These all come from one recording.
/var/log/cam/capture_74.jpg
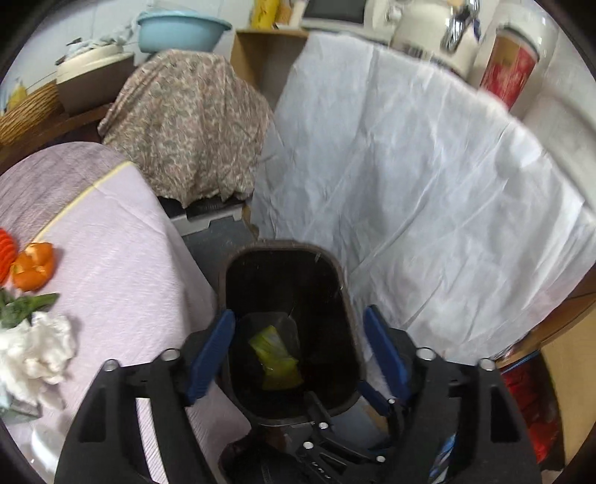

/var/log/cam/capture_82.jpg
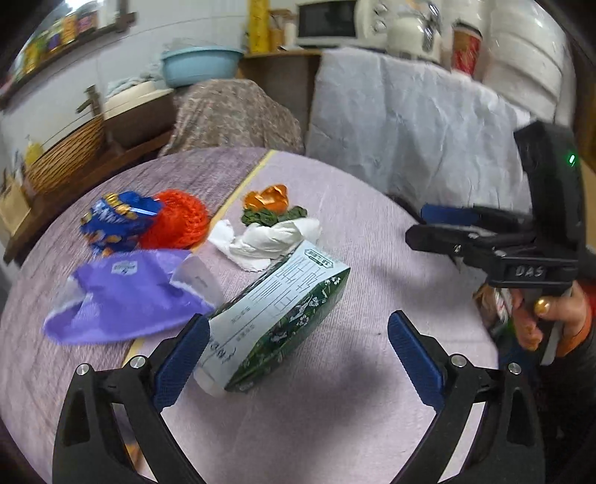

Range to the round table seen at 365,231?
The round table seen at 365,231 lies at roughly 0.263 m from the camera.
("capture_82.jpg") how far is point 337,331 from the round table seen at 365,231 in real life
Between the round table seen at 365,231 and point 337,331, the distance is 0.129 m.
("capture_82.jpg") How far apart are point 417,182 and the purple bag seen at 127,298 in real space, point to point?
The 3D distance between point 417,182 and the purple bag seen at 127,298 comes to 0.683 m.
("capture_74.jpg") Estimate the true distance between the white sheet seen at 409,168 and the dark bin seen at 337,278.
The white sheet seen at 409,168 and the dark bin seen at 337,278 sit about 0.226 m from each other.
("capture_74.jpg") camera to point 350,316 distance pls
In camera coordinates, point 350,316 has a depth of 0.359 m.
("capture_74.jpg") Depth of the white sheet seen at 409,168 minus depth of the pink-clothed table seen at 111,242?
The difference in camera distance, the white sheet seen at 409,168 minus the pink-clothed table seen at 111,242, is 0.155 m.
